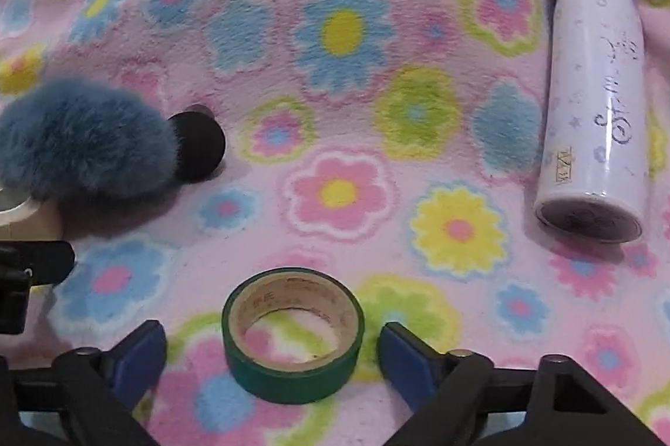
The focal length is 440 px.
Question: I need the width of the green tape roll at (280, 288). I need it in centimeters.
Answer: 4.5 centimeters

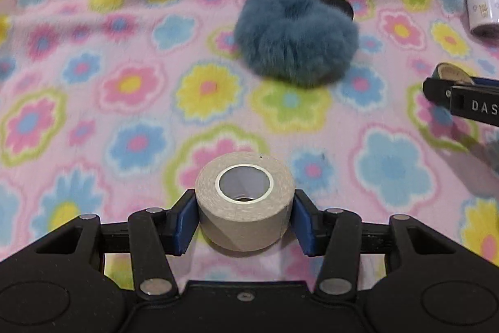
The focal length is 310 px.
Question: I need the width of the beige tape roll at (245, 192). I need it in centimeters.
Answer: 4.2 centimeters

